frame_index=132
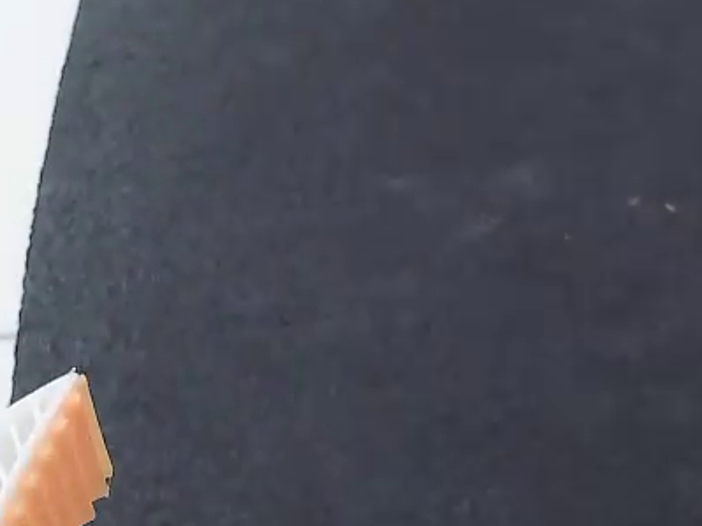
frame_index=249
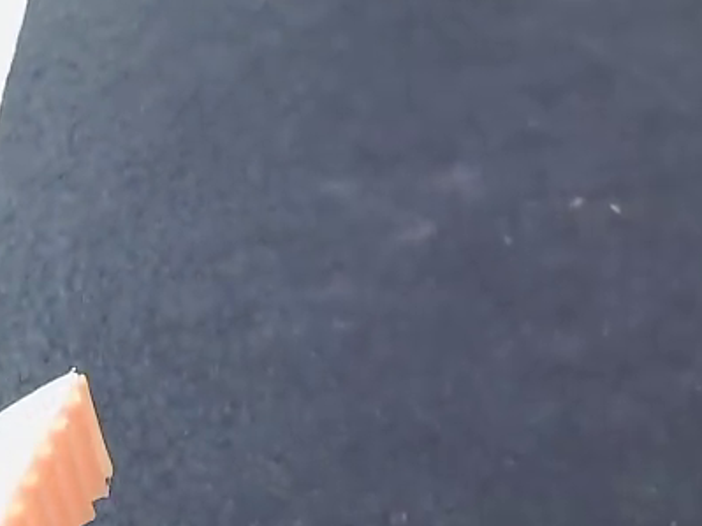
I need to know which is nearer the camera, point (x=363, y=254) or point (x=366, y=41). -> point (x=363, y=254)
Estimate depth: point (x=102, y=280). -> about 16.6 in
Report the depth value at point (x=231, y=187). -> about 17.3 in
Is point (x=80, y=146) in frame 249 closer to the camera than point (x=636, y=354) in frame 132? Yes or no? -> no
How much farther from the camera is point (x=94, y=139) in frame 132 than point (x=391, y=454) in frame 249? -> 4.5 in
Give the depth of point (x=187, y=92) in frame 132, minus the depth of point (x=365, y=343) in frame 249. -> 3.8 in
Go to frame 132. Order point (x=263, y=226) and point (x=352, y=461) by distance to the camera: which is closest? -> point (x=352, y=461)
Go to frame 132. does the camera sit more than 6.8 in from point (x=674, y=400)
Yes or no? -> yes
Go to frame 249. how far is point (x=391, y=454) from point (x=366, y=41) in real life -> about 8.4 in
